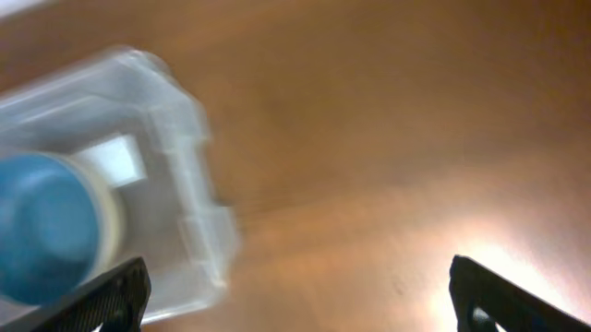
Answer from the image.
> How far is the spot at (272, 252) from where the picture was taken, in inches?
Roughly 17.1 inches.
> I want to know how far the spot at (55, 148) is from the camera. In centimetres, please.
I'd estimate 46.2 centimetres.
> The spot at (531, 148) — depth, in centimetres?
I'd say 39.1 centimetres.
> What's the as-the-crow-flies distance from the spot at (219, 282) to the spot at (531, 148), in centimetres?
Close to 46.9 centimetres.
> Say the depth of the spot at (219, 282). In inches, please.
I'd estimate 17.3 inches.
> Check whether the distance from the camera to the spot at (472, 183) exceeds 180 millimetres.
yes
